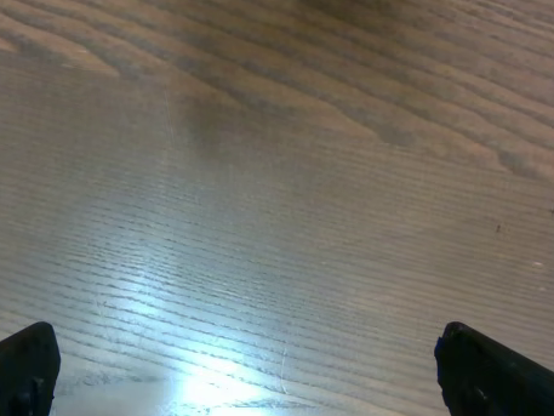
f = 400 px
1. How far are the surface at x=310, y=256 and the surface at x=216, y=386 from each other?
10.7cm.
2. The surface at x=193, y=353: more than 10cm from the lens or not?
Yes.
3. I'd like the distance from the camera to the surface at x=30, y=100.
22.1cm.
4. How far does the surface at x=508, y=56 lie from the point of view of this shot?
25.3cm.
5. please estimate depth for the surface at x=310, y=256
25.5cm.
